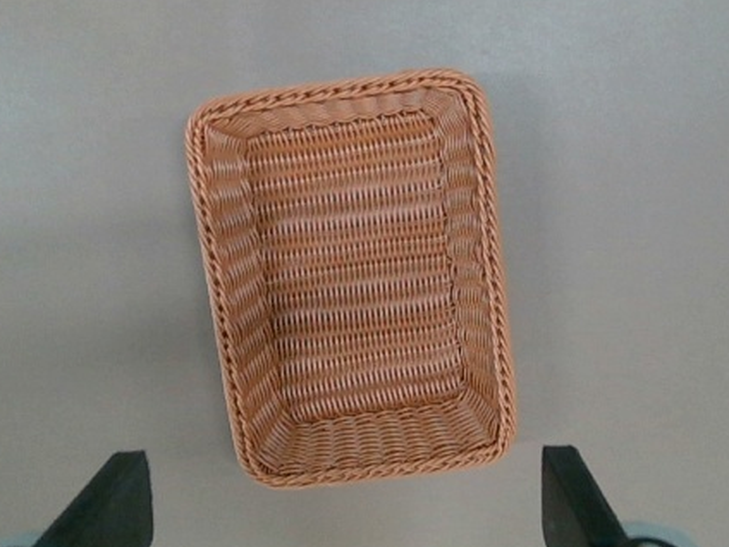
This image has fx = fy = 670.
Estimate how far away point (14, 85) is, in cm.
58.8
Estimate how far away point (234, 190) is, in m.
0.58
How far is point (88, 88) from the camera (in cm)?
58.7
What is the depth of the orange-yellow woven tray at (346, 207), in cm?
56.8
